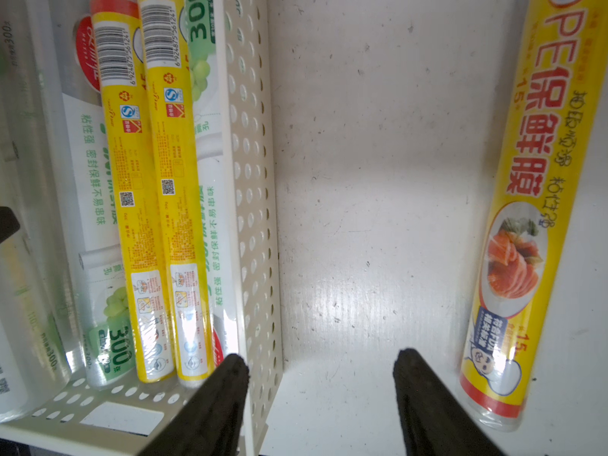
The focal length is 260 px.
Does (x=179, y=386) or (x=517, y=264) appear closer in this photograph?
(x=517, y=264)

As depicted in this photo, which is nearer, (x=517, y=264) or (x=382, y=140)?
(x=517, y=264)

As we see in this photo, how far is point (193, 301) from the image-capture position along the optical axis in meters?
0.208

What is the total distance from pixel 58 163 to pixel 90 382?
17.6 centimetres

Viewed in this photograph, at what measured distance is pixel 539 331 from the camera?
0.155 metres

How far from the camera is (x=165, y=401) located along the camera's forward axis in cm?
22.8

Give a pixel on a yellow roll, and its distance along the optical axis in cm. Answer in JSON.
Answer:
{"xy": [530, 197], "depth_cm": 14.5}

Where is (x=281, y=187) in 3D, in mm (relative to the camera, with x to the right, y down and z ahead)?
(-18, -32, 216)

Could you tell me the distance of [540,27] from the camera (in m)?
0.137

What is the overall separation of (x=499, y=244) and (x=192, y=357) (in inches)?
9.51

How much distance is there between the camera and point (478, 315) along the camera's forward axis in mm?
173

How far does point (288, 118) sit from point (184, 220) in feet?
0.361

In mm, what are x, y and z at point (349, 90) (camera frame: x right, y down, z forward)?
(35, -97, 192)

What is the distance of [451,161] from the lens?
18.3 cm

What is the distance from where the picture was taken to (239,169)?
0.475 feet

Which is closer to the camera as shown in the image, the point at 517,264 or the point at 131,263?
the point at 517,264

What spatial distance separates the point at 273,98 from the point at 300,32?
1.91 inches

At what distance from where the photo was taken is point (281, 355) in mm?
233
